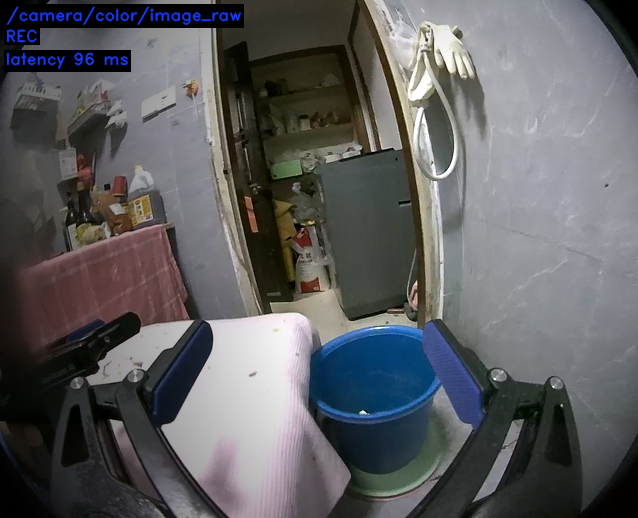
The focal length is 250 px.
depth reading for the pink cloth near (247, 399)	263 mm
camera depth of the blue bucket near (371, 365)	537 mm
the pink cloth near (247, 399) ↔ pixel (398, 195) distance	1148 mm
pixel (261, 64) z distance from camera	1708 mm
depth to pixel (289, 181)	1824 mm
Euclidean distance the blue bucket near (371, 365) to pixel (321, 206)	1002 mm
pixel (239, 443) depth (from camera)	198 mm
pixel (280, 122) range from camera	1905 mm
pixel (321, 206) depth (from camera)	1376 mm
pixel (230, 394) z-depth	272 mm
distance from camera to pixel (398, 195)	1171 mm
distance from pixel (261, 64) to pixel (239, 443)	2481 mm
